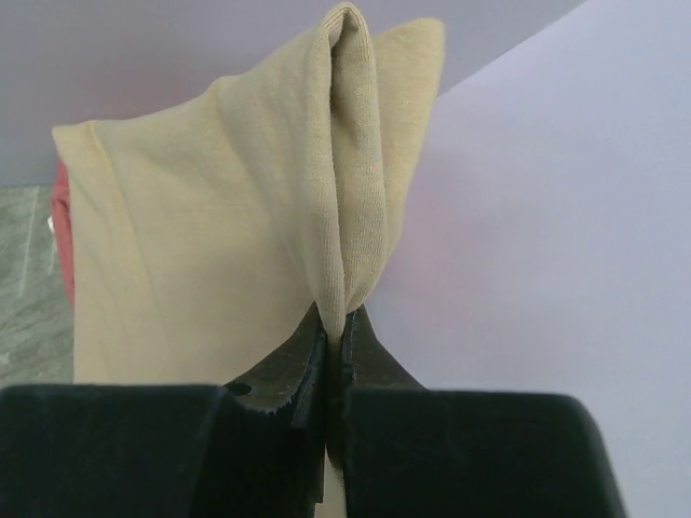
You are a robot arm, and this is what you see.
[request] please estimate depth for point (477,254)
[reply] about 40.0 centimeters
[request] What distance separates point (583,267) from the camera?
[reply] about 33.2 centimeters
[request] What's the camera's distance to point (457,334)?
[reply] about 43.3 centimeters
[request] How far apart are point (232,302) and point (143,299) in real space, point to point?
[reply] about 4.5 centimeters
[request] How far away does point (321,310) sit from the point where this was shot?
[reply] about 12.1 centimeters
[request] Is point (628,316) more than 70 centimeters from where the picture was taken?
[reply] no
